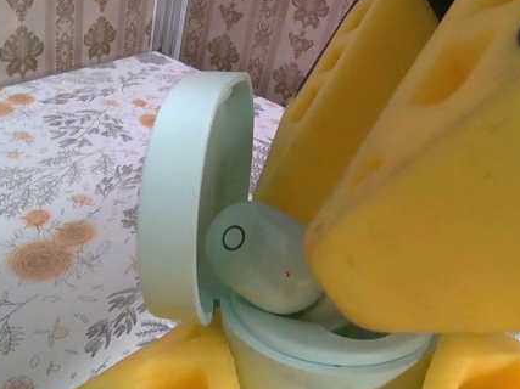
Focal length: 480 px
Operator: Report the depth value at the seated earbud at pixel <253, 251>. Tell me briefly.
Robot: 7.7 cm.
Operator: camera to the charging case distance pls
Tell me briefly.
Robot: Close to 6.6 cm.
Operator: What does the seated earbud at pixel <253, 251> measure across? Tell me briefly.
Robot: The seated earbud at pixel <253, 251>: about 2.1 cm.
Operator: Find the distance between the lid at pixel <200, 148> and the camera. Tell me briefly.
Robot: Depth: 6.2 cm.
